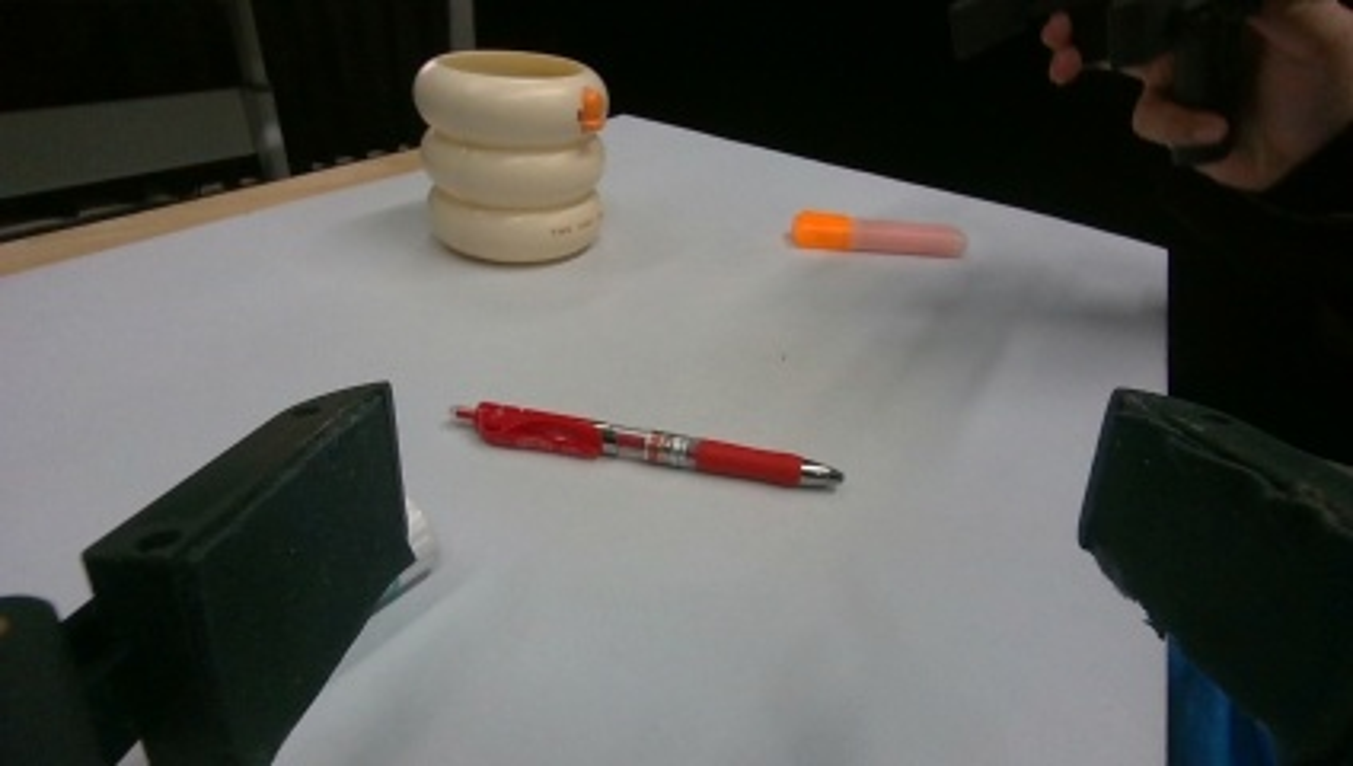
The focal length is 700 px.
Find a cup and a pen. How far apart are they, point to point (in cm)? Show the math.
Cup: pixel (515, 103), depth ≈ 34.4 cm
Pen: pixel (515, 426), depth ≈ 26.2 cm
Offset across the image ≈ 15.6 cm
Depth offset = 34.4 − 26.2 = 8.2 cm
Distance = √(offset across the image² + depth offset²) = √(15.6² + 8.2²) = 17.6 cm
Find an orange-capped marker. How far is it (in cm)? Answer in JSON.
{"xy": [824, 231], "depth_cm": 45.3}
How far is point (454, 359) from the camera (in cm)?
31.1
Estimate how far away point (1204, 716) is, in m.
0.194
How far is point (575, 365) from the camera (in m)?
0.315
